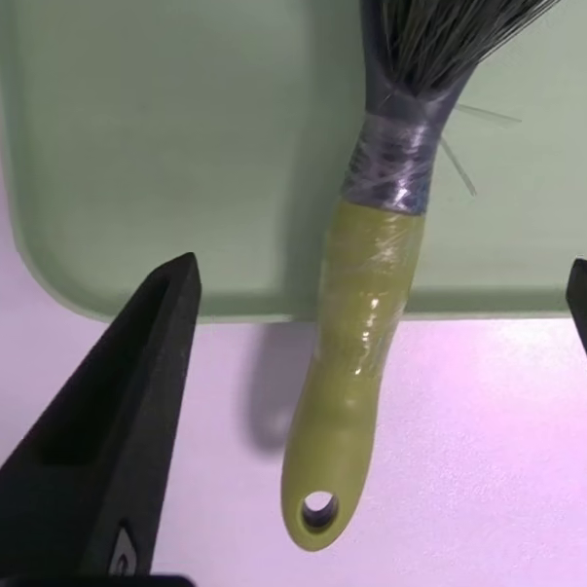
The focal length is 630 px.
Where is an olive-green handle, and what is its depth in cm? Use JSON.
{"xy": [376, 236], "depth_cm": 18.4}
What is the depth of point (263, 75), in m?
0.202
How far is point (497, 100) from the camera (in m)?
0.209
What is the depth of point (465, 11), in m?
0.163
